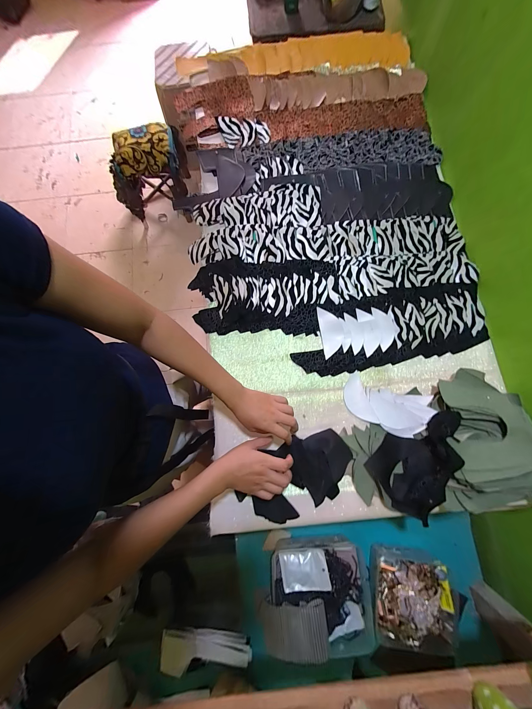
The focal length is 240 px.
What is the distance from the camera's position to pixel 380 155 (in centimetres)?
60.3

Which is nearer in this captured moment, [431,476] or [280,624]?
[431,476]

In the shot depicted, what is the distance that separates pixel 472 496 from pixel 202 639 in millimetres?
629

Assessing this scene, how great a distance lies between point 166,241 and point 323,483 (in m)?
1.569

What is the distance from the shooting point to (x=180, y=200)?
605 mm

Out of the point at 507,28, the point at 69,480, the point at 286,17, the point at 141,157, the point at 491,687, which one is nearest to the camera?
the point at 69,480

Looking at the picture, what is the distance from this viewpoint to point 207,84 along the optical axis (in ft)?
2.234

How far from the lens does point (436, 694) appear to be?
32.5 centimetres

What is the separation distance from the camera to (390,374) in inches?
20.29

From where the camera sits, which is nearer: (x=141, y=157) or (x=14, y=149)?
(x=141, y=157)

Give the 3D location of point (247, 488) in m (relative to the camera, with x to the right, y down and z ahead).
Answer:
(-0.031, 0.226, 0.406)

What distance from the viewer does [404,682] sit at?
33.1cm

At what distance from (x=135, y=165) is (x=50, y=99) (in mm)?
1387

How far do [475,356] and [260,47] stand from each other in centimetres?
103.4

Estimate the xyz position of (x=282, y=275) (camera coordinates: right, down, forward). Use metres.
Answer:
(0.039, -0.181, 0.552)

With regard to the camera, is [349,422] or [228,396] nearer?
[228,396]

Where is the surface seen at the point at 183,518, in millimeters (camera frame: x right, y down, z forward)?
(-122, 242, 355)

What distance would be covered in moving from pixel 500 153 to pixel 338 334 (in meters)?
0.447

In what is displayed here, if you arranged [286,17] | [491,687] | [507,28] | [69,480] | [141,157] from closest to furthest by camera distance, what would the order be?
[69,480]
[491,687]
[507,28]
[286,17]
[141,157]

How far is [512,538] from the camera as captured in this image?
53.0 cm

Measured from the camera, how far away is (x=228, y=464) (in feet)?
1.326

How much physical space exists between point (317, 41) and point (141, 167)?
0.886 metres

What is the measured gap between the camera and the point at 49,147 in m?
1.703
